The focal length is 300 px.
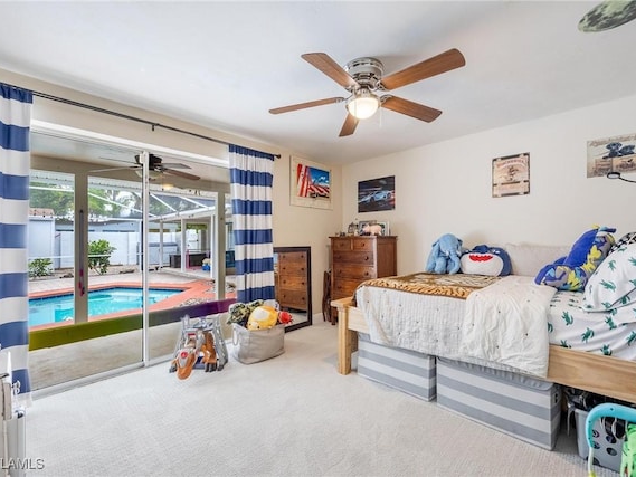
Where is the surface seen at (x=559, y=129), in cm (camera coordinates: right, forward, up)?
(242, 298, 109)

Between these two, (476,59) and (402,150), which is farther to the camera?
(402,150)

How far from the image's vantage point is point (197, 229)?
3.89 m

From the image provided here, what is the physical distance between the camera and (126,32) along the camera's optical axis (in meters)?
1.83

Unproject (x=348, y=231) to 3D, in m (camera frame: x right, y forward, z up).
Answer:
(0.47, 4.65, 0.10)

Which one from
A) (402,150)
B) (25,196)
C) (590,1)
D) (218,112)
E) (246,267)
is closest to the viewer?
(590,1)

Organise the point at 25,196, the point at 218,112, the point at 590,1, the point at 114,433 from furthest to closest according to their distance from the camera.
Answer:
the point at 218,112, the point at 25,196, the point at 114,433, the point at 590,1

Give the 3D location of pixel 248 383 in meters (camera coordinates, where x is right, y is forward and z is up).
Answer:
(-0.57, 2.52, -1.20)

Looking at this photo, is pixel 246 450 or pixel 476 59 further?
pixel 476 59

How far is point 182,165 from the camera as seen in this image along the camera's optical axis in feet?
11.1

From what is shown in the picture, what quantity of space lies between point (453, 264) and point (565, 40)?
82.6 inches

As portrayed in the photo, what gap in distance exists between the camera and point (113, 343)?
11.4ft

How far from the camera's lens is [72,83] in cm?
240

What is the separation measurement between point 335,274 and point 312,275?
0.39 metres

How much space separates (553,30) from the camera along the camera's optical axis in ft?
5.85

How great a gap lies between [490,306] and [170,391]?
2.43m

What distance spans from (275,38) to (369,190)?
2956mm

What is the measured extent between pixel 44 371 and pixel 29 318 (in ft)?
2.19

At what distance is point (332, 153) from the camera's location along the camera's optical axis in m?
4.29

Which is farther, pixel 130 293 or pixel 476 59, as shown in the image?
pixel 130 293

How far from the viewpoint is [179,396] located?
2.34 meters

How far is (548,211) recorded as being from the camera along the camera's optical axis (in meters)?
3.06

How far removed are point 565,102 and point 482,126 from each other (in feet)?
2.44
